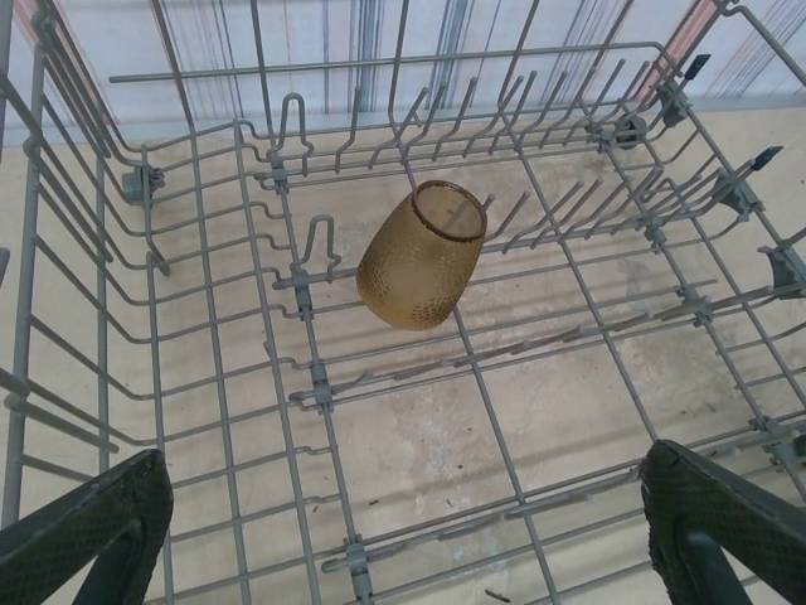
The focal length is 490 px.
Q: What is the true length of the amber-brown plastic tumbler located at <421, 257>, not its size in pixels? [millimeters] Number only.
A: 99
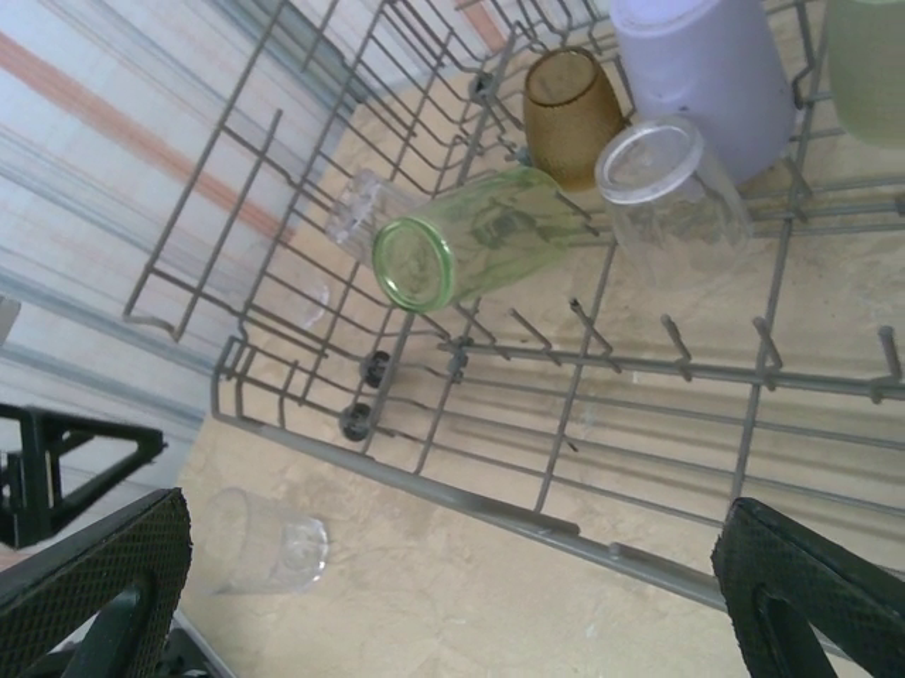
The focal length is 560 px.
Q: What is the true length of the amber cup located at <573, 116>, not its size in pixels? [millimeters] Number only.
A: 97
